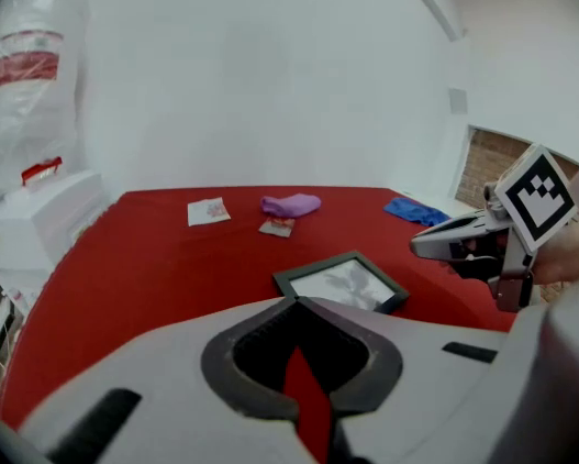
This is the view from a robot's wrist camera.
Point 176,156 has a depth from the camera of 406 mm.
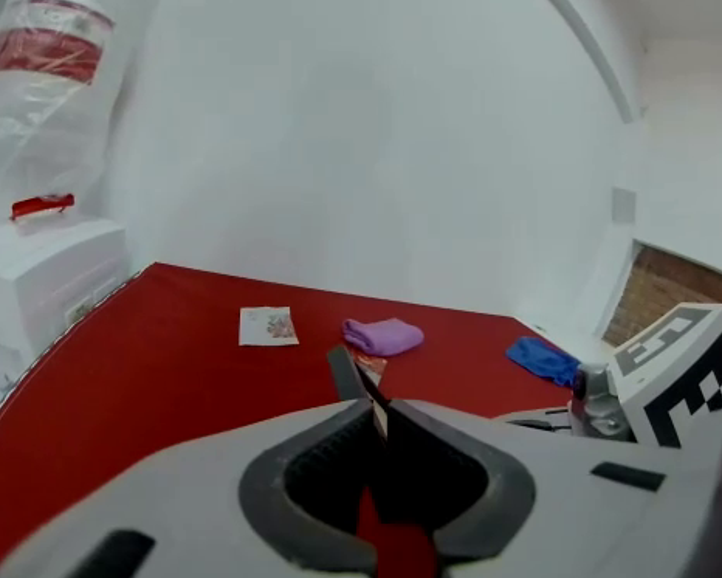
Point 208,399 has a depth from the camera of 209 mm.
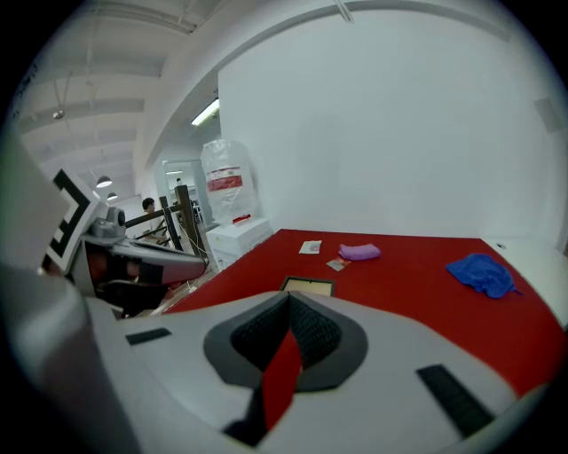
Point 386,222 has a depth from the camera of 559 mm.
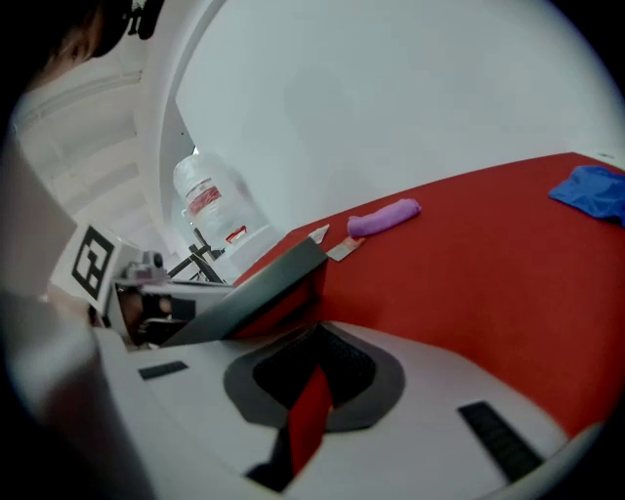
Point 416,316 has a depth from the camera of 109 mm.
